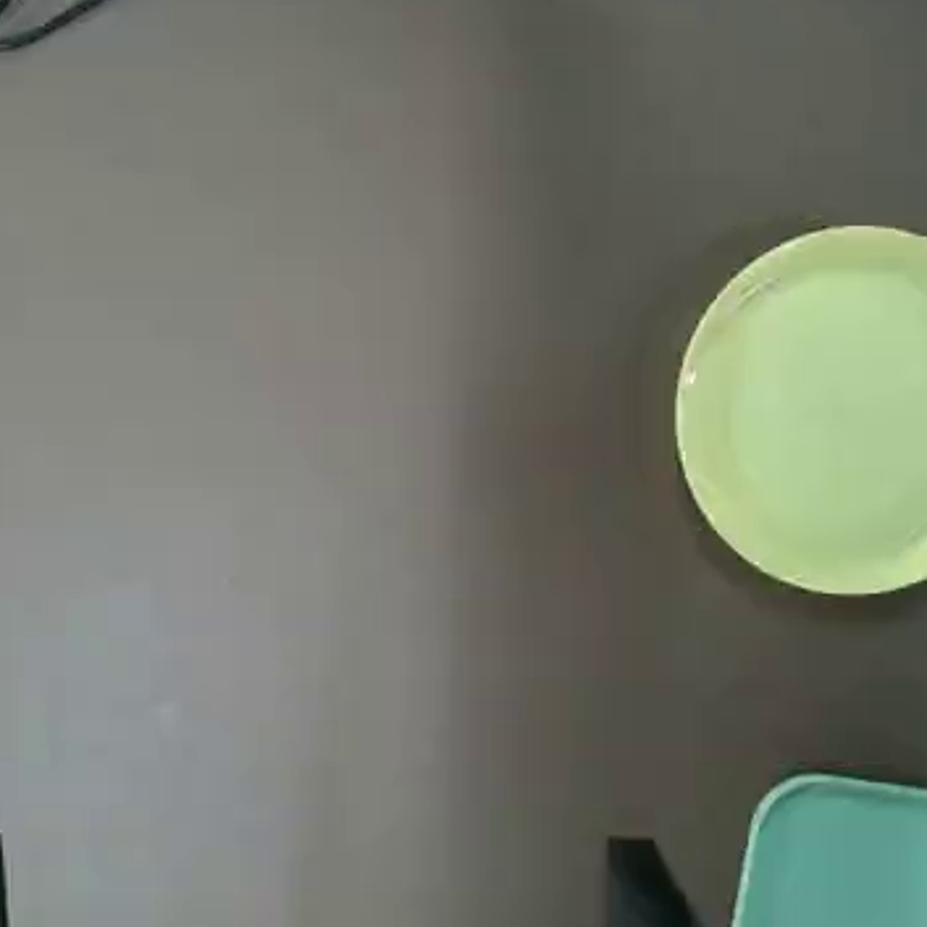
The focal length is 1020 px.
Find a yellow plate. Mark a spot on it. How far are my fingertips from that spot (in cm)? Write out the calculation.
Where the fingertips would meet: at (310, 854), depth ≈ 15.6 cm
Yellow plate: at (860, 371), depth ≈ 52.7 cm
Ahead = object depth - fingertip depth = 52.7 - 15.6 = 37.1 cm
Right of the fingertips ≈ 26.6 cm
Down from the fingertips ≈ -13.0 cm
Straight-line distance = sqrt(ahead^2 + right^2 + down^2) = sqrt(37.1^2 + 26.6^2 + (-13.0)^2) = 47.5 cm
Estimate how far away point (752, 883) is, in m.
0.541
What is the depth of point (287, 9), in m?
0.520
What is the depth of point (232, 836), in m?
0.540
